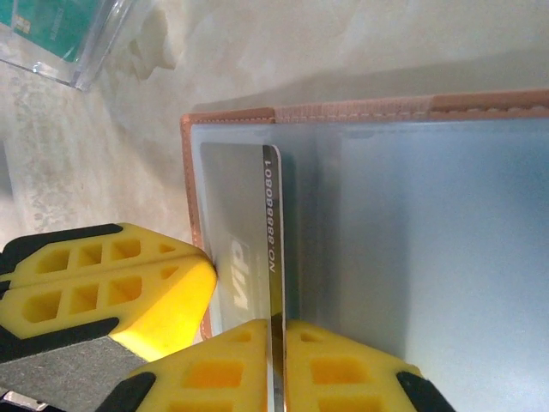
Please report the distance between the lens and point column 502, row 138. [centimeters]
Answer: 6.3 cm.
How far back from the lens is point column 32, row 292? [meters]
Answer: 0.103 m.
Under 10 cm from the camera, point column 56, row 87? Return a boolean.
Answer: False
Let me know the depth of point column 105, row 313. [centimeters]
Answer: 9.9 cm.
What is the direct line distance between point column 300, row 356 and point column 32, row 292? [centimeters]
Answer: 8.7 cm.
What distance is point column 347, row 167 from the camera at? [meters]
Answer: 0.089 m.
